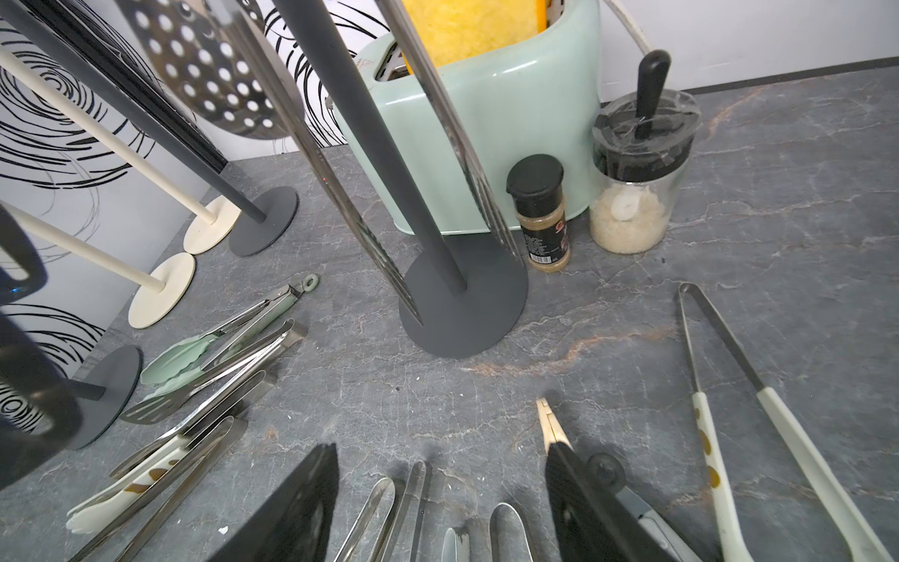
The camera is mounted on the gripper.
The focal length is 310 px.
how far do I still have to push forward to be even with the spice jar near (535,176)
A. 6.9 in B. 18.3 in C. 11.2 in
A
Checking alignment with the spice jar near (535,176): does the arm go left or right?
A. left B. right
B
